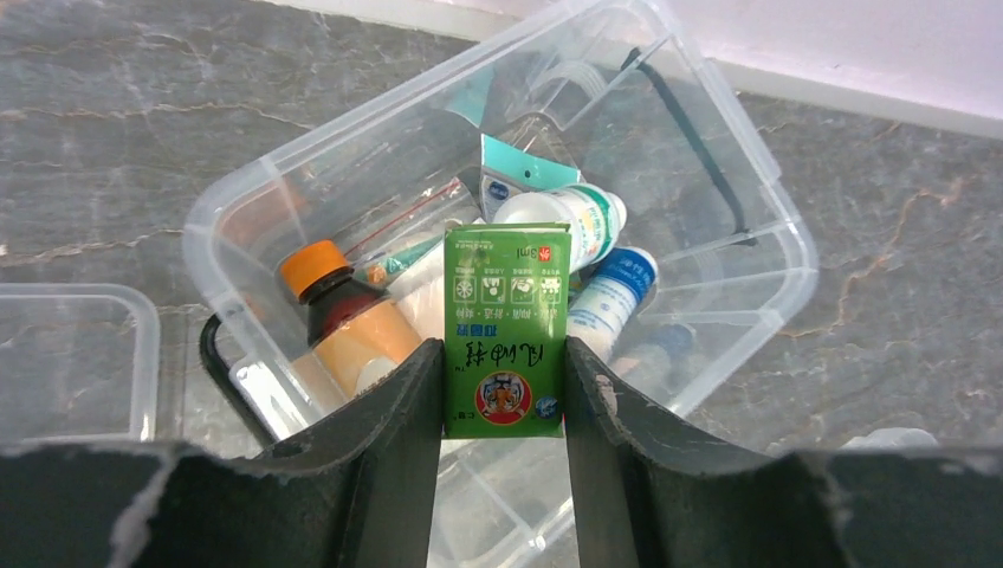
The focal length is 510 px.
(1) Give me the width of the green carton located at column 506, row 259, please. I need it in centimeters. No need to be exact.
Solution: 3 cm
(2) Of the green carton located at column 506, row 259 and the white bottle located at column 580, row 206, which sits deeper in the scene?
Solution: The white bottle
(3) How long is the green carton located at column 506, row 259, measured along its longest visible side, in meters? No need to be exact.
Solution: 0.06 m
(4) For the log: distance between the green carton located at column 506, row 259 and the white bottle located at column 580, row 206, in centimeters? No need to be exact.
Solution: 14 cm
